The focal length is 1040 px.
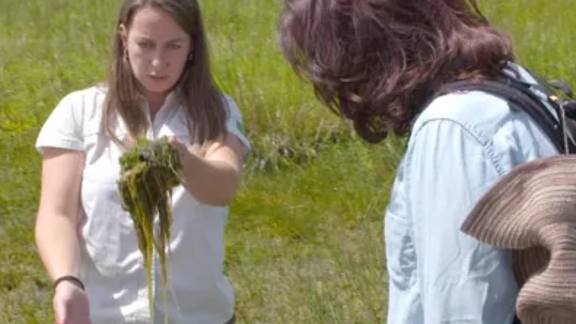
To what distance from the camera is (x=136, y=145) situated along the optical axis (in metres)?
2.57

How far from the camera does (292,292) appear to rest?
5.33 meters

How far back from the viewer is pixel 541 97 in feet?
5.98

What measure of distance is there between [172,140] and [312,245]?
3655 mm

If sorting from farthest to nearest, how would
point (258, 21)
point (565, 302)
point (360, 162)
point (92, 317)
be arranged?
point (258, 21) → point (360, 162) → point (92, 317) → point (565, 302)

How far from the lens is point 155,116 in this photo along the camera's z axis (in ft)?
9.08

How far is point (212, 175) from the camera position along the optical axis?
101 inches

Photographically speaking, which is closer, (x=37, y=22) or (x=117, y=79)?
(x=117, y=79)

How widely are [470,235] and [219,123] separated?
4.04 feet

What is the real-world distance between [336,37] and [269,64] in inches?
252

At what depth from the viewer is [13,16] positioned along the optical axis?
10.9 meters

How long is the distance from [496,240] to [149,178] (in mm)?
1046

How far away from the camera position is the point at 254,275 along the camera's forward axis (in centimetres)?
564

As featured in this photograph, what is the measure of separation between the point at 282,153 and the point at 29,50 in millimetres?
3391

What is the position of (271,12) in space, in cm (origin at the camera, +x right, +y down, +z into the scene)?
(-16, -151, 1054)

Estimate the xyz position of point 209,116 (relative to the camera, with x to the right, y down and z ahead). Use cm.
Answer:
(-21, -12, 275)

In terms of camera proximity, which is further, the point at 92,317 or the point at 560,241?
the point at 92,317

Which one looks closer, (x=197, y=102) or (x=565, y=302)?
(x=565, y=302)

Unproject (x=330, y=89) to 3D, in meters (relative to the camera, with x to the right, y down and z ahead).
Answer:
(0.08, -0.13, 1.90)

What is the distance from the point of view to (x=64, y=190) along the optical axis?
2647mm

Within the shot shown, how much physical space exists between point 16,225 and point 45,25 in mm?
4494

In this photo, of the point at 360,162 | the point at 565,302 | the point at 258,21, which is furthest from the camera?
the point at 258,21

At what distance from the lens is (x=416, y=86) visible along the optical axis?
180 cm
